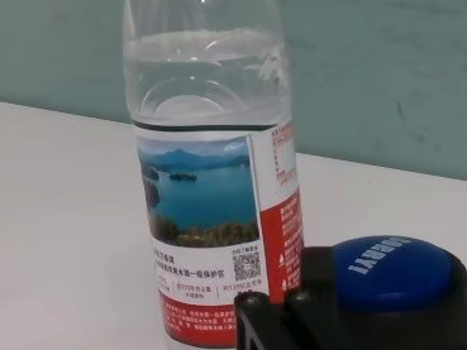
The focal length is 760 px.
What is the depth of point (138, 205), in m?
0.57
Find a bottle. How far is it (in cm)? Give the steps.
Pixel: (206, 78)
Endpoints: (135, 132), (290, 120)
Apparent size = sqrt((290 - 135)^2 + (132 - 120)^2) = 155 px
True size: about 5.8 cm
Distance from the camera = focal length * true size / apparent size = 760 * 5.8 / 155 = 28.4 cm
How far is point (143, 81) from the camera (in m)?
0.28
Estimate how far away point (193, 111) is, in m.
0.27
